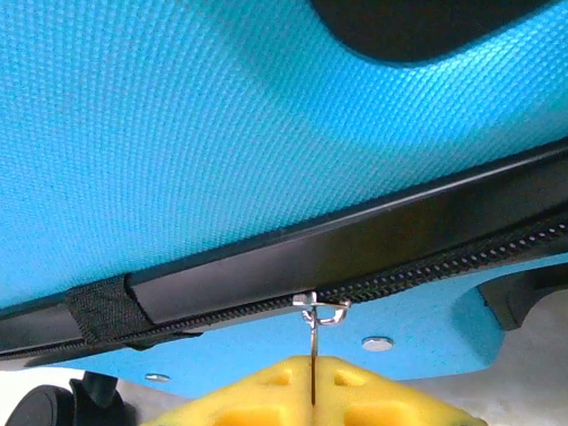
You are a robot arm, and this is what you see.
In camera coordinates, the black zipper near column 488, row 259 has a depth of 3in.
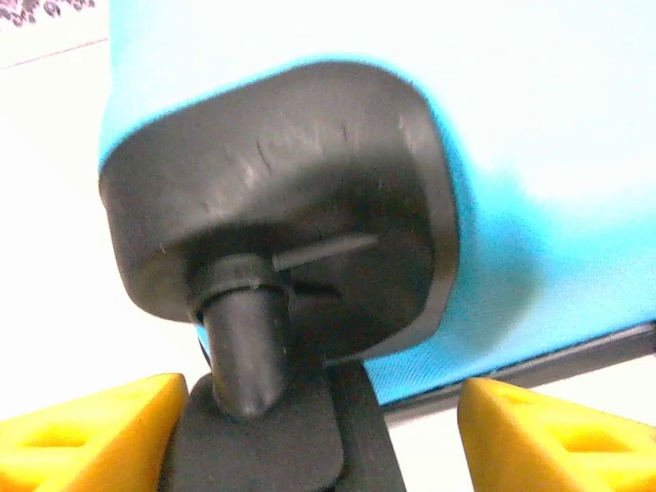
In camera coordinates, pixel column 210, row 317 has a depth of 3in.
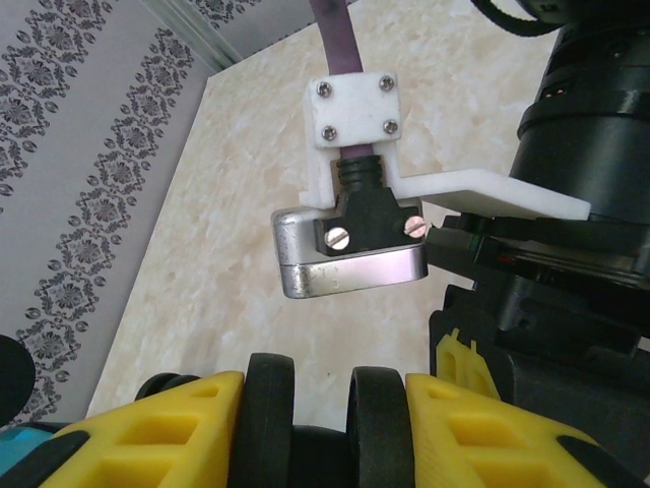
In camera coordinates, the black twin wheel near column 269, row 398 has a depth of 3in.
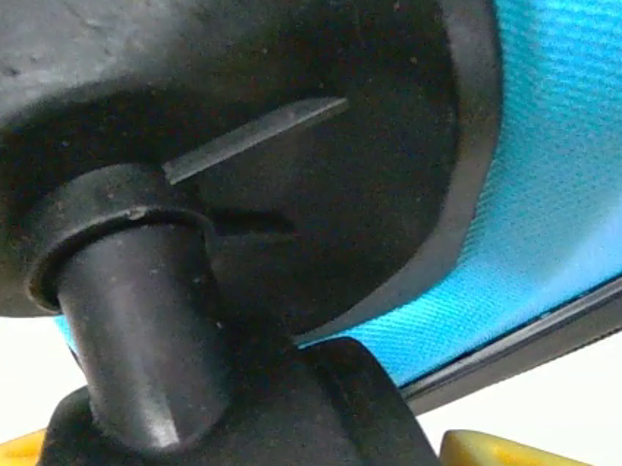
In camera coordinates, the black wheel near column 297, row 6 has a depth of 2in.
